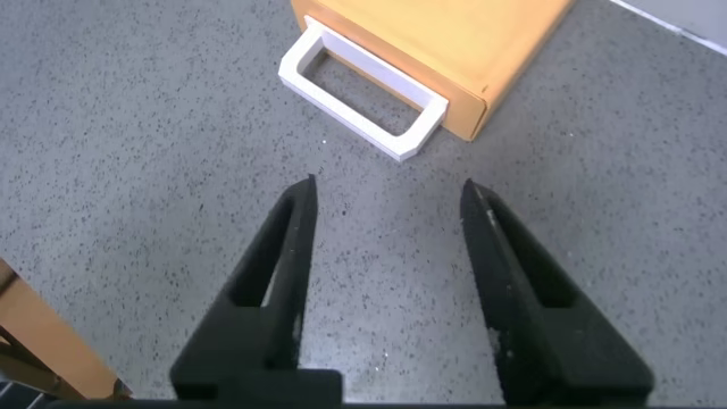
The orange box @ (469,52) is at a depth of 27.4 centimetres.
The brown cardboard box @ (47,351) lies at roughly 37.9 centimetres from the camera.
